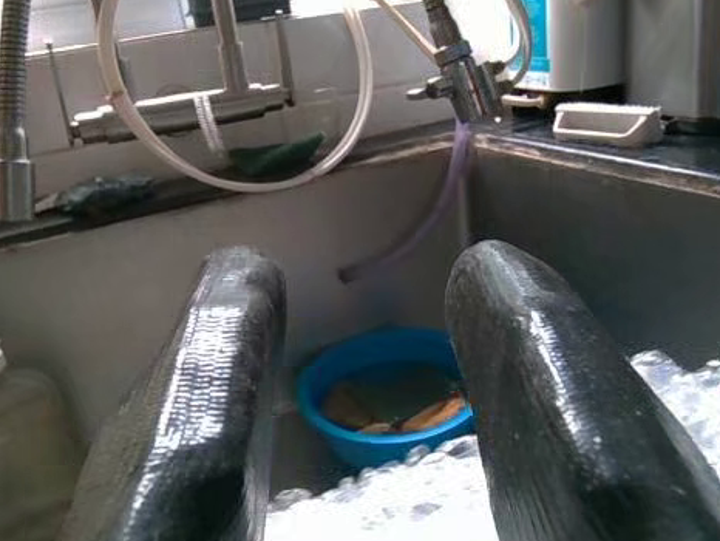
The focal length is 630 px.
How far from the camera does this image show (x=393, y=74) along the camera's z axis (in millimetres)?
590

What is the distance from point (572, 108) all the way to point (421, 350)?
0.828 ft

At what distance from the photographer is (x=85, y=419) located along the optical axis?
527 millimetres

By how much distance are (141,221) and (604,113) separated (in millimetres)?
376

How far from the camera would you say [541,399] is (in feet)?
0.215

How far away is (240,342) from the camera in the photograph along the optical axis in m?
0.068

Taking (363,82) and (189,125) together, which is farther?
(363,82)

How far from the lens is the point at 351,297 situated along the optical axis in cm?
59.6

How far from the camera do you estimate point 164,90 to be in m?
0.531

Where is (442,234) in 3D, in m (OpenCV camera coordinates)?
(0.081, -0.036, 0.616)

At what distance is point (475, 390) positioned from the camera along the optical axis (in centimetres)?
9.0

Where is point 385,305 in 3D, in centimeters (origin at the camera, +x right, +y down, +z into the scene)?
(2.4, 3.4, 61.4)

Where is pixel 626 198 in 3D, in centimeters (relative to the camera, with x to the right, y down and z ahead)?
(18.1, -4.9, 42.9)

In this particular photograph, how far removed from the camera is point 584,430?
0.061 meters

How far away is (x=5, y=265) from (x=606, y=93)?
520mm

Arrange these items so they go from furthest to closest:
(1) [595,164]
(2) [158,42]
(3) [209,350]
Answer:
(2) [158,42]
(1) [595,164]
(3) [209,350]

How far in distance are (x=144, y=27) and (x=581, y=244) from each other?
40.9cm

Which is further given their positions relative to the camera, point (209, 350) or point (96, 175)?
point (96, 175)

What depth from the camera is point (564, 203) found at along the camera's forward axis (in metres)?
0.485

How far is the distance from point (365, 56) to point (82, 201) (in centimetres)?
28.7

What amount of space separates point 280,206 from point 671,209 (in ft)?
0.998

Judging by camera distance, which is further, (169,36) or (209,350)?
(169,36)

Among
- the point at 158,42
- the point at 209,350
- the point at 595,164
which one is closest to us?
the point at 209,350
